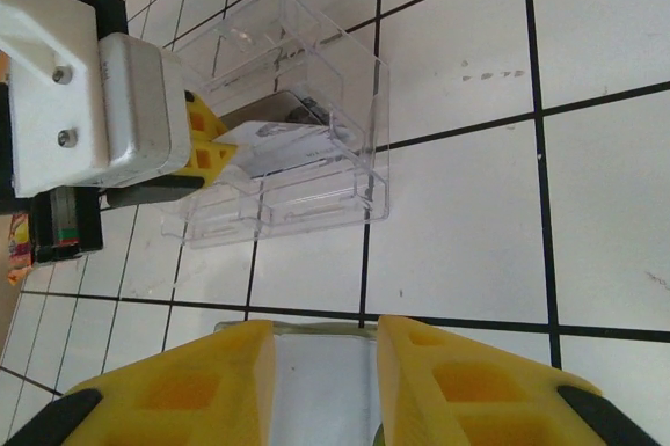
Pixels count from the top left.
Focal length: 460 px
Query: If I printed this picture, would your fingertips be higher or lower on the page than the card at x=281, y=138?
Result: In the picture, the fingertips appear lower than the card at x=281, y=138.
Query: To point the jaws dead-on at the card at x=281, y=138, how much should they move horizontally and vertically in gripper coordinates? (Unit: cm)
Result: In the gripper frame, pointing the fingers straight at the card at x=281, y=138 calls for a shift of 2.1 cm left and 2.4 cm down.
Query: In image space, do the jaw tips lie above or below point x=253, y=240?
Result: The jaw tips appear below point x=253, y=240 in the frame.
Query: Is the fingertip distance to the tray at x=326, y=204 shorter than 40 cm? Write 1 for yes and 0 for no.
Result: 1
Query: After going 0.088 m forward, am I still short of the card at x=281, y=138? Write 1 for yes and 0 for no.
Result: 1
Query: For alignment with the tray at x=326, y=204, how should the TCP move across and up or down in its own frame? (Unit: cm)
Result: The gripper should go 0.5 cm right and 7.9 cm down.
